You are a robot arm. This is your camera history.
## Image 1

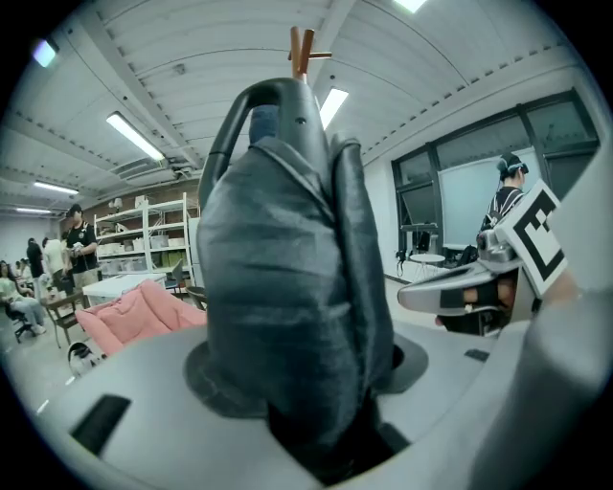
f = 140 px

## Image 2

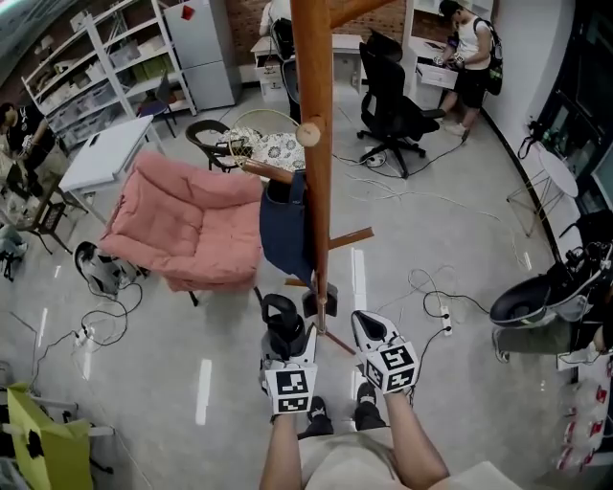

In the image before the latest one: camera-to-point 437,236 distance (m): 1.9
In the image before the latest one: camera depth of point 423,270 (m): 2.0
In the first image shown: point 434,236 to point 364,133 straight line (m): 2.2
